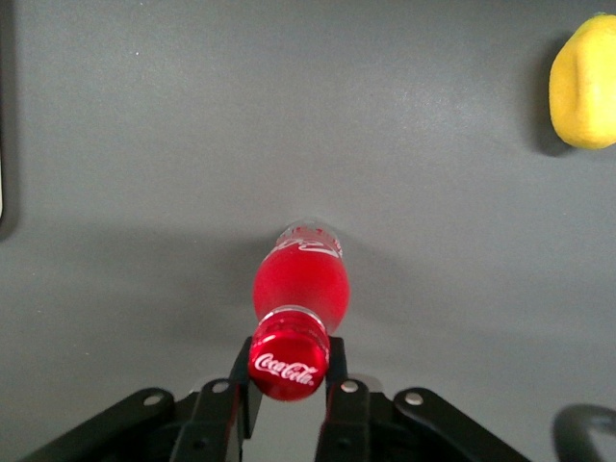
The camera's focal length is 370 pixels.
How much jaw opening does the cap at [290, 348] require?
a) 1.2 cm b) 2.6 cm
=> b)
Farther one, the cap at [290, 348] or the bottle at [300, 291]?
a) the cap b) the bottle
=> b)
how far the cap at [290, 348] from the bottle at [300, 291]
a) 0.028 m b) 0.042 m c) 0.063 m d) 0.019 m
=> b)
